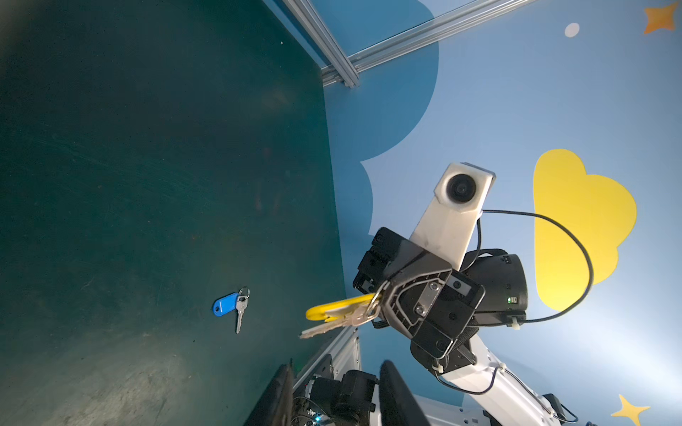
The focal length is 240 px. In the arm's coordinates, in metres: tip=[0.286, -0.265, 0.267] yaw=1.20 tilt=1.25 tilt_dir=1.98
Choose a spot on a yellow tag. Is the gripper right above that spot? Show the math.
Yellow tag: at (336, 307)
Where the gripper would land: (56, 342)
Error right in the image ≈ 0.054 m
Error up in the image ≈ 0.023 m
Image right, in the arm's axes = (cos(yaw), sin(yaw)) = (cos(1.20), sin(1.20)) = (0.362, 0.932)
Image up, in the arm's axes = (-sin(yaw), cos(yaw)) = (-0.932, 0.362)
Move = error right × image right + error up × image up = 0.054 × (0.362, 0.932) + 0.023 × (-0.932, 0.362) = (-0.002, 0.059) m
Target = tip + move = (0.286, -0.265) + (-0.002, 0.059) = (0.284, -0.206) m
Distance to move = √((-0.002)² + 0.059²) = 0.059 m
Lined up (within 0.02 m)? 0.059 ≥ 0.02, so no
